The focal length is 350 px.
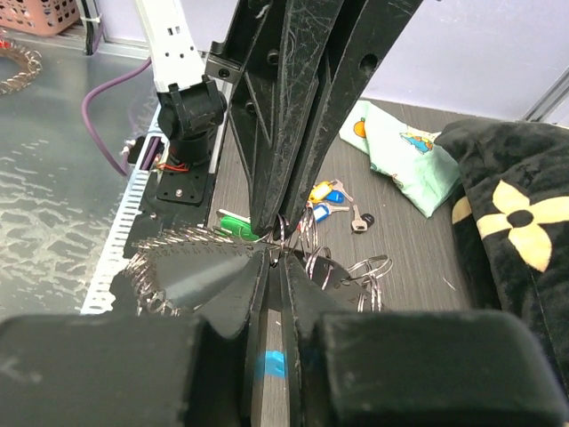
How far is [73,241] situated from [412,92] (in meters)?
0.754

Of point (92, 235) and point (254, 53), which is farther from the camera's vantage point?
point (92, 235)

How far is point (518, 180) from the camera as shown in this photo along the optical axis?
18.36 inches

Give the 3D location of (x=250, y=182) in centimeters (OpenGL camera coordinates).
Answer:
(-1.4, 1.6, -16.7)

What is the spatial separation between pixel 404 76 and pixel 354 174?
1.045 ft

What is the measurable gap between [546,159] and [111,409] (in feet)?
1.855

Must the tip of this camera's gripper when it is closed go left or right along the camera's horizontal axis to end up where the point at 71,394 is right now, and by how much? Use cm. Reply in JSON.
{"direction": "left", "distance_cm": 1.6}

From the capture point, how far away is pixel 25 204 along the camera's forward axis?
496 millimetres

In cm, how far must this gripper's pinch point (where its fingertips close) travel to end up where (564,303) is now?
37.6

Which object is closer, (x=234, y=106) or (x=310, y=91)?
(x=310, y=91)

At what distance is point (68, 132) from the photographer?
22.89 inches

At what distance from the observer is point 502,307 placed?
40.8 centimetres

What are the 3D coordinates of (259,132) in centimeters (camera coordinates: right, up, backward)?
(-1.0, 4.3, -17.6)

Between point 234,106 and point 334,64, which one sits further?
point 234,106

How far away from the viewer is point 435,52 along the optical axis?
0.729 m

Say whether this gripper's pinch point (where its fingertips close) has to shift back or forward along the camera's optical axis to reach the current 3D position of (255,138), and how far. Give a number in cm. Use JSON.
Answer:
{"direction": "forward", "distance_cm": 3.0}

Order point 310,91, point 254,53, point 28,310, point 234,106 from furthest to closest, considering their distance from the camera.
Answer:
point 28,310 > point 234,106 > point 254,53 > point 310,91

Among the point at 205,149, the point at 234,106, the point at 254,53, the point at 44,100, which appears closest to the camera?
the point at 254,53

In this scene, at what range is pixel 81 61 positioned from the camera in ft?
2.255

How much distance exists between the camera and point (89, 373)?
3.1 centimetres

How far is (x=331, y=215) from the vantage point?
56.9cm

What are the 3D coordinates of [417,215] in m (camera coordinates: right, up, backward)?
(0.235, 0.003, -0.595)

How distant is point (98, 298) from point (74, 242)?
0.093 metres

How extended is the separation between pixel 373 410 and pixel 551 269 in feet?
1.524

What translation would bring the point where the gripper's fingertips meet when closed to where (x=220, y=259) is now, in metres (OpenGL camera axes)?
(-0.026, -0.002, -0.018)

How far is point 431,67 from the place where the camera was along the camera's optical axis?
75.8 centimetres

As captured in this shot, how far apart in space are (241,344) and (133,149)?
58.8cm
